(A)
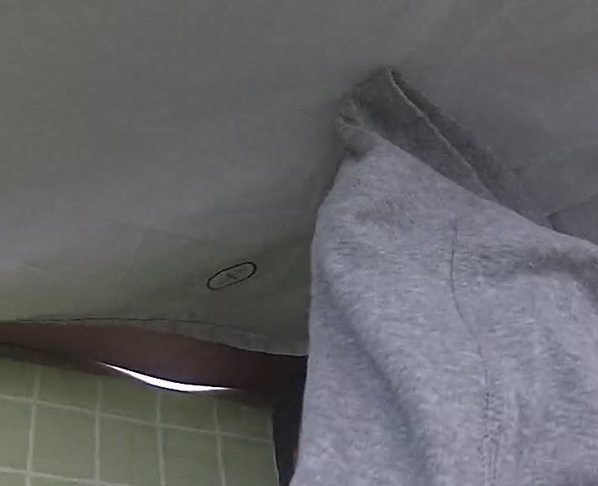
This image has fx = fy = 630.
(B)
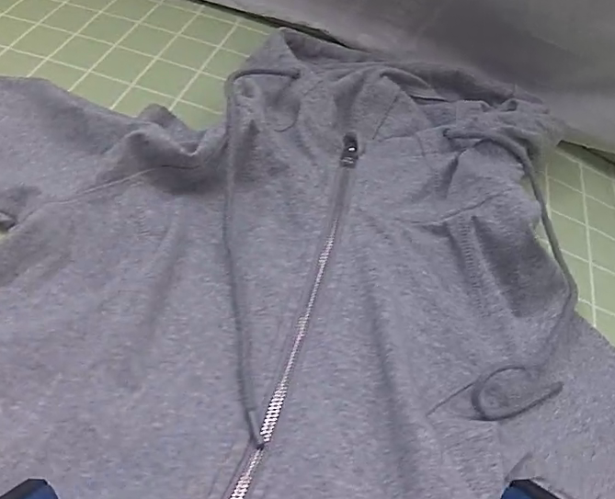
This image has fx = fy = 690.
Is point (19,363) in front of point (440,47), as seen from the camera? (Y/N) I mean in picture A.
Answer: N.
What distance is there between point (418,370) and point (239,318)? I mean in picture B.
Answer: 10.3 centimetres.
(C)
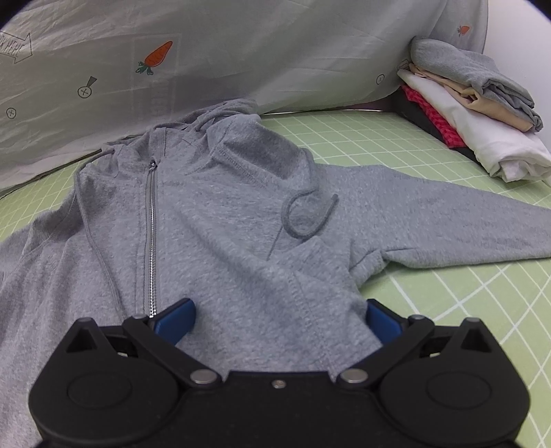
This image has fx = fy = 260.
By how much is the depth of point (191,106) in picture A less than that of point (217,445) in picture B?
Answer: 8.4 centimetres.
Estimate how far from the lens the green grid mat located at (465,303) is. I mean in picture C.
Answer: 14.9 centimetres.
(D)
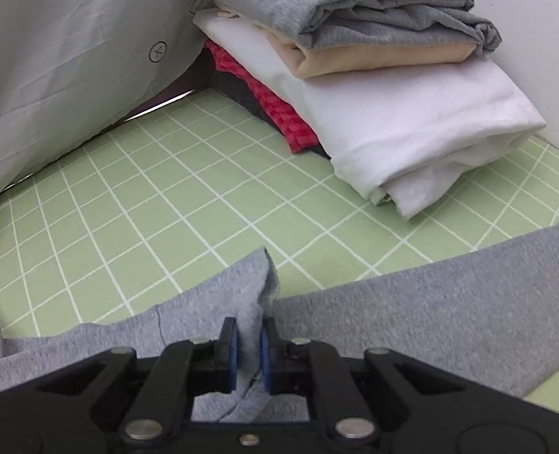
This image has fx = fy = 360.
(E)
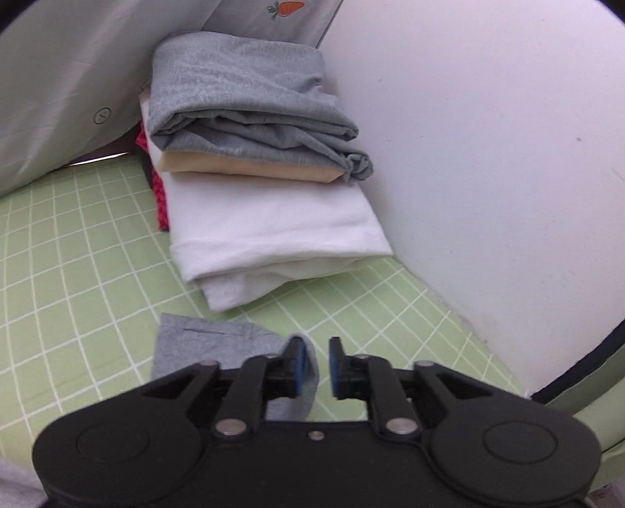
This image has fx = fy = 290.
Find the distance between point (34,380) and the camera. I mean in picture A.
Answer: 34.5 centimetres.
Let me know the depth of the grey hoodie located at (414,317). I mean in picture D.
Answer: 21.7 centimetres.
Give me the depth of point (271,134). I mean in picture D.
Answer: 38.2 centimetres.
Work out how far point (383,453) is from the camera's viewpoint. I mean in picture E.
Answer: 4.8 centimetres.
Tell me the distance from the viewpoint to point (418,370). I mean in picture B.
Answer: 36.8 centimetres.
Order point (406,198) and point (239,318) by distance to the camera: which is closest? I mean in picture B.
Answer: Point (239,318).
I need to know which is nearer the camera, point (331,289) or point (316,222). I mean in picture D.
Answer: Point (331,289).
